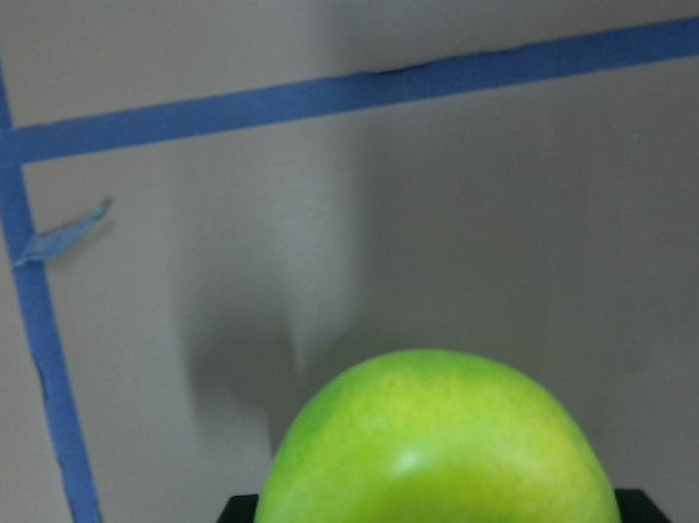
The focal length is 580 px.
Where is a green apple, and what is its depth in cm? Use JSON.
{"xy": [432, 472], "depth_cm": 12.5}
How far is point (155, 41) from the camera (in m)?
0.16
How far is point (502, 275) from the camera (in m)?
0.17
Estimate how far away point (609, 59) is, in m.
0.16
